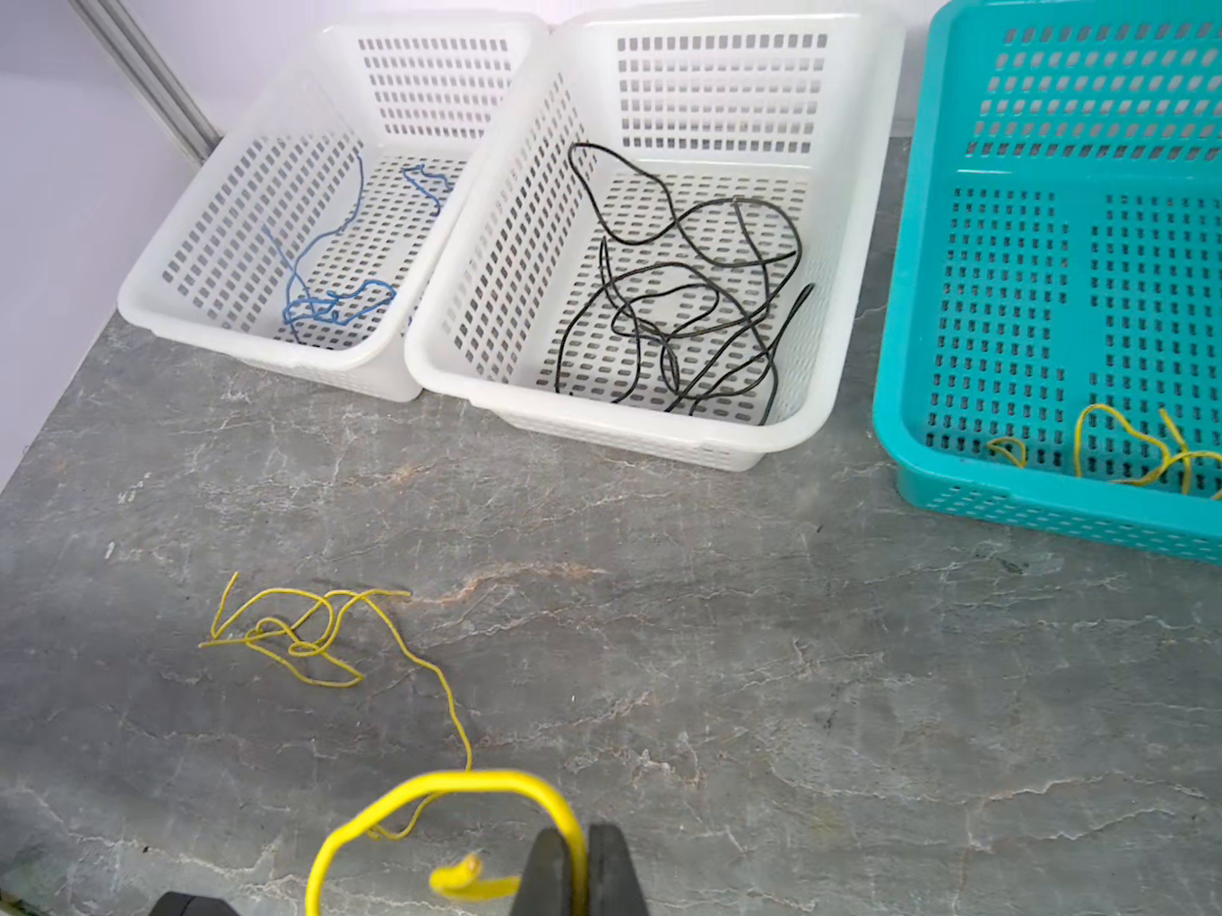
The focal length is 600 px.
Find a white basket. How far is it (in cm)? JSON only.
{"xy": [741, 99], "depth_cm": 48.9}
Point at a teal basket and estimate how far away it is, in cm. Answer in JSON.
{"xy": [1165, 195], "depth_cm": 43.2}
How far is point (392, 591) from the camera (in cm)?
44.3
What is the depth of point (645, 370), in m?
0.463
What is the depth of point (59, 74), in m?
0.626
